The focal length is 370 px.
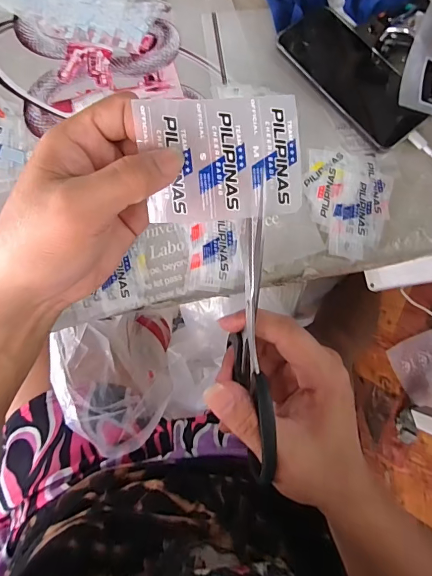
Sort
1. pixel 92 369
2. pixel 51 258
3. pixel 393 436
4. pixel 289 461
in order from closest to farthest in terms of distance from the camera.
pixel 51 258
pixel 289 461
pixel 92 369
pixel 393 436

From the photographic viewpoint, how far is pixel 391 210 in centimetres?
34.6

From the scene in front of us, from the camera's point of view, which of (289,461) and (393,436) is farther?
(393,436)

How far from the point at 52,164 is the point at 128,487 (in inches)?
14.85

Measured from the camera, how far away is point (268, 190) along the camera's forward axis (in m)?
0.205

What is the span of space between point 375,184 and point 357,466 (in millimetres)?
238

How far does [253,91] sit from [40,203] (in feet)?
0.924

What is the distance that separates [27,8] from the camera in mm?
370

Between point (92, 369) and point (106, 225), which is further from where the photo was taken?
point (92, 369)

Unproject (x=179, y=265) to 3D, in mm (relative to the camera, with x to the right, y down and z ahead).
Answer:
(-32, -25, 336)

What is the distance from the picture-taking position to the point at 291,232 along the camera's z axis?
34.1 centimetres

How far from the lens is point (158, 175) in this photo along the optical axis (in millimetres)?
177

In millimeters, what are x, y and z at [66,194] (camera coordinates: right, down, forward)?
(-66, -43, 163)

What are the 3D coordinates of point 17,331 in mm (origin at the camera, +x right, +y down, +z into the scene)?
(-109, 20, 219)

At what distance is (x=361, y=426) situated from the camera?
42.64 inches

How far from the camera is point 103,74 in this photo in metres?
0.363

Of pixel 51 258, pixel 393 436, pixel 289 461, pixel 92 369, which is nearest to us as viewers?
pixel 51 258

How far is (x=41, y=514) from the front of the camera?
490mm

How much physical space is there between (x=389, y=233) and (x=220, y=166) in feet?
0.713

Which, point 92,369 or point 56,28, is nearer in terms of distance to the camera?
point 56,28

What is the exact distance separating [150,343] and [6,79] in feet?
1.788

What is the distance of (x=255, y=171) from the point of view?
0.653ft

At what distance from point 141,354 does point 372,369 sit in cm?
67.3
